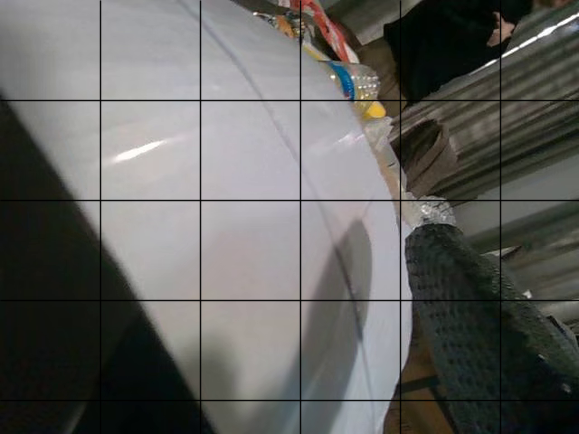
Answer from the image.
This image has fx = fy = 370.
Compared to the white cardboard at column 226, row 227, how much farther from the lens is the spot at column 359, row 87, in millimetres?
approx. 280 mm
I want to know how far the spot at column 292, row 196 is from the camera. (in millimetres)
approx. 79 mm
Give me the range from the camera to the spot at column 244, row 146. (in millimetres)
approx. 74 mm
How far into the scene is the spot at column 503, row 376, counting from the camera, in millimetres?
approx. 60 mm
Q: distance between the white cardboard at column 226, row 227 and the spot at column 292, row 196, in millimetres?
approx. 20 mm
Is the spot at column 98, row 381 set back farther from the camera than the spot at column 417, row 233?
no
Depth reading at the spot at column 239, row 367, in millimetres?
approx. 62 mm
